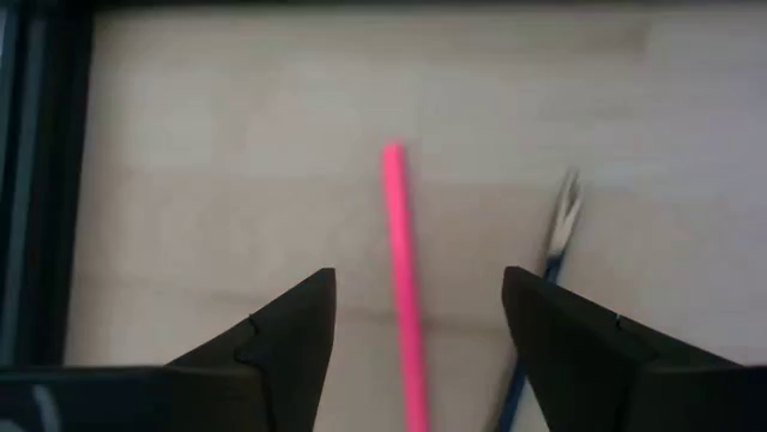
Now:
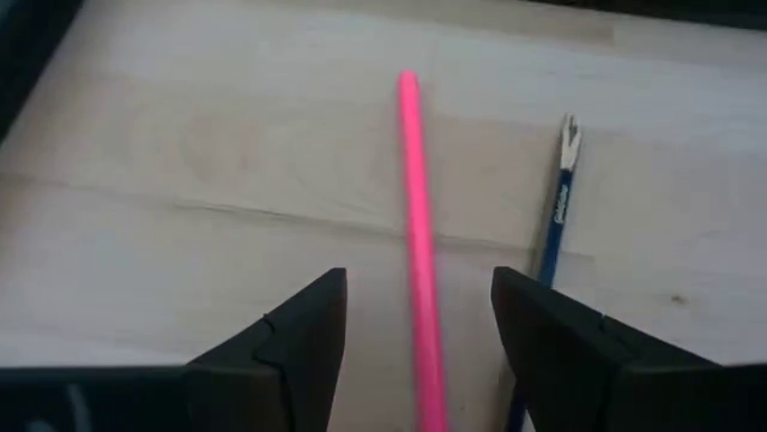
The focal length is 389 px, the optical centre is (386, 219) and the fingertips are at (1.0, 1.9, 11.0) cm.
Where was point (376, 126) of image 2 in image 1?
[364, 205]
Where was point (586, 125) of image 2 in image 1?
[594, 178]
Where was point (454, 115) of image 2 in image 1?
[442, 185]
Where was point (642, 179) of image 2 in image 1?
[651, 247]
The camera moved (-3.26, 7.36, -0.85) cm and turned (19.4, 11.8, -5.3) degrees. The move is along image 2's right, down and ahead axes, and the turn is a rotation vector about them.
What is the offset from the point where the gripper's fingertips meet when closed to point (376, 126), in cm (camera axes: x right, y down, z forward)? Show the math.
Same point in image 1: (364, 205)
Lens distortion: small
Without the rotation = (364, 205) rotated by (-19.4, -11.8, 5.3) degrees = (273, 336)
Shift in y = 336 - 126 = 210 px
Pixels from centre = 336 - 219 = 117 px
Depth = (focal length × move down - pixels from centre × move ahead) / shift = (389 × 7.36 - 117 × (-0.85)) / 210 = (2863.04 - (-99.45)) / 210 = 2962.49 / 210 = 14.1 cm
Right of the camera = (x - centre x) × depth / focal length = (376 - 386) × 14.1 / 389 = -0.4 cm
Down from the camera = (y - centre y) × depth / focal length = (126 - 219) × 14.1 / 389 = -3.4 cm
From the fingertips = (right, down, depth) - fingertips = (-0.4, -3.4, 14.1) - (1.0, 1.9, 11.0) = (-1.4, -5.3, 3.1) cm
Would closing now pinch that exact spot? no
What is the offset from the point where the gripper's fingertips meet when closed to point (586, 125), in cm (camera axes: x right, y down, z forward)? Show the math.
Same point in image 1: (594, 178)
Lens distortion: small
Without the rotation = (594, 178) rotated by (-19.4, -11.8, 5.3) degrees = (501, 325)
Shift in y = 325 - 125 = 200 px
Pixels from centre = 325 - 219 = 106 px
Depth = (focal length × move down - pixels from centre × move ahead) / shift = (389 × 7.36 - 106 × (-0.85)) / 200 = (2863.04 - (-90.1)) / 200 = 2953.14 / 200 = 14.8 cm
Right of the camera = (x - centre x) × depth / focal length = (586 - 386) × 14.8 / 389 = 7.6 cm
Down from the camera = (y - centre y) × depth / focal length = (125 - 219) × 14.8 / 389 = -3.6 cm
From the fingertips = (right, down, depth) - fingertips = (7.6, -3.6, 14.8) - (1.0, 1.9, 11.0) = (6.6, -5.5, 3.8) cm
Would closing now pinch that exact spot? no
